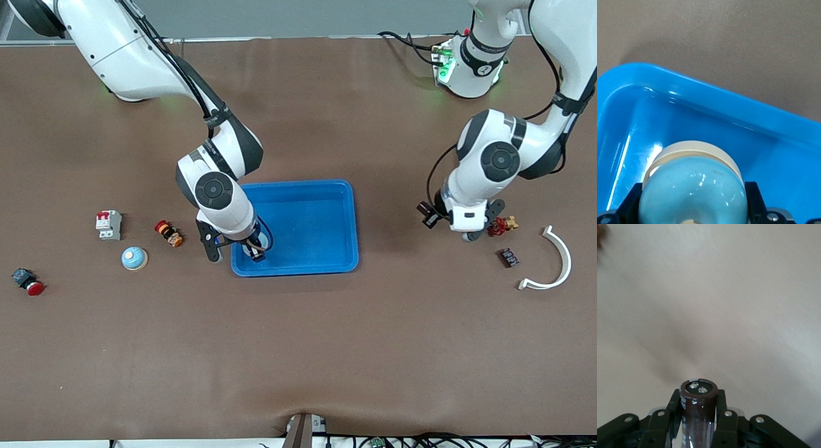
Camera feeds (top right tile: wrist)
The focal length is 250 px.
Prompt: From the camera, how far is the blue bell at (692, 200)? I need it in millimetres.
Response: around 114 mm

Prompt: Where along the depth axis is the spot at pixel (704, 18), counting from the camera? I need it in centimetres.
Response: around 16.4 cm

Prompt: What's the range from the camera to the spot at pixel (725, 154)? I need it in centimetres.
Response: around 14.0 cm

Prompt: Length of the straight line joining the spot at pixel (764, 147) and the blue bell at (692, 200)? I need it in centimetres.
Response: around 8.3 cm

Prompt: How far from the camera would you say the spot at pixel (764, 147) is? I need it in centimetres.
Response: around 18.0 cm

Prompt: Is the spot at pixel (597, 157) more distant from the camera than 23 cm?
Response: no

